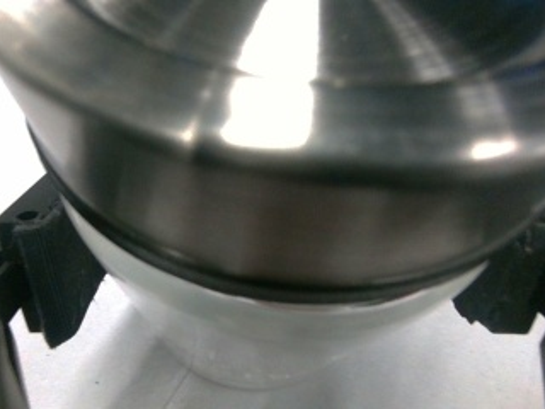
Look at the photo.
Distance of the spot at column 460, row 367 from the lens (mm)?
Estimated at 124mm.

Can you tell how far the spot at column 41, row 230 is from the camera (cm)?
Its depth is about 7cm.

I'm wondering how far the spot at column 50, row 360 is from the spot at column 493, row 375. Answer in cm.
Around 14cm, point to point.

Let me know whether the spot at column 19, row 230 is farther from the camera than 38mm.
yes

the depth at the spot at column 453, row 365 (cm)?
About 12cm.

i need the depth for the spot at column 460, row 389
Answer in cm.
That's 12cm.

